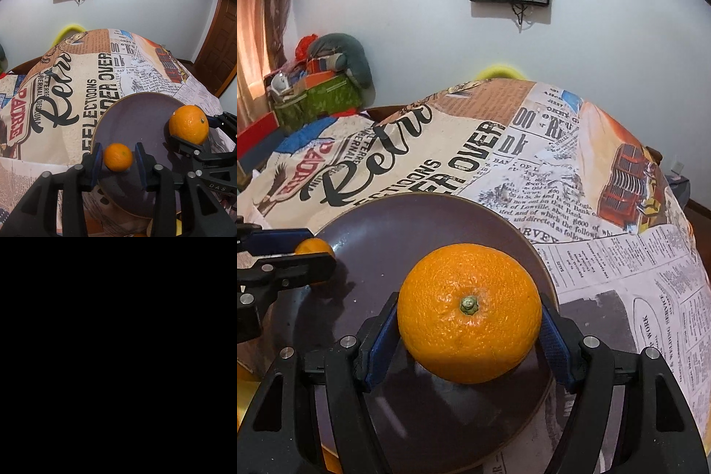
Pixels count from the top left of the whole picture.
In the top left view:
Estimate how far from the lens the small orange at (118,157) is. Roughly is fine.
11 centimeters
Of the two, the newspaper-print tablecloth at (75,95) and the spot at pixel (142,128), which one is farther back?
the newspaper-print tablecloth at (75,95)
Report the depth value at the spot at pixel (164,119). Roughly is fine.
18 centimeters
